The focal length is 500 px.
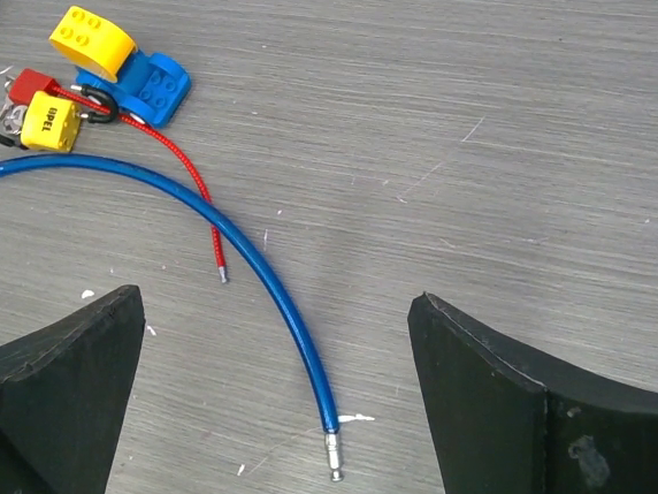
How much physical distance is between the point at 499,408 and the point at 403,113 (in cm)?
34.8

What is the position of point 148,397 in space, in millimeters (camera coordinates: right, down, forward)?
(-139, 116, 371)

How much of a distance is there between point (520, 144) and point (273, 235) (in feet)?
0.671

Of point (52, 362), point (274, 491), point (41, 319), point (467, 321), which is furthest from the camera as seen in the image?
point (41, 319)

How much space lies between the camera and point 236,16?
440 mm

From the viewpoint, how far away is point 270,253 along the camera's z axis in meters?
0.390

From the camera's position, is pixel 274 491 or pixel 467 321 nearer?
pixel 467 321

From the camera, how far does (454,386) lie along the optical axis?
11.2 centimetres

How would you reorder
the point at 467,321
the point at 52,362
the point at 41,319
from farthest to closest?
the point at 41,319
the point at 467,321
the point at 52,362

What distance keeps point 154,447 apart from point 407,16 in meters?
0.404

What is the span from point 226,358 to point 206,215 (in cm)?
11.1

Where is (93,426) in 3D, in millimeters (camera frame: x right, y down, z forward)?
(-53, 41, 108)

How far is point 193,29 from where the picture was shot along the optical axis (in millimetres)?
441

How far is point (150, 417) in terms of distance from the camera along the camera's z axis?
0.368 metres

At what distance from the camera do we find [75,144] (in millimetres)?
423

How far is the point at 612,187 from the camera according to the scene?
38.5cm

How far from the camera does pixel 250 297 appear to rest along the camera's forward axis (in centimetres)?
38.4

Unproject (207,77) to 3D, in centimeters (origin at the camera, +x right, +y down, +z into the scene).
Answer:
(-10.7, -14.9, 42.8)

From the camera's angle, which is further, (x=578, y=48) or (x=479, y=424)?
(x=578, y=48)

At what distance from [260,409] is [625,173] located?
323 mm

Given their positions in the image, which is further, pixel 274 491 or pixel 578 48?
pixel 578 48

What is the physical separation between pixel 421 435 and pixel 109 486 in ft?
0.765

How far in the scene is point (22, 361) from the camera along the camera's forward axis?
3.36 inches
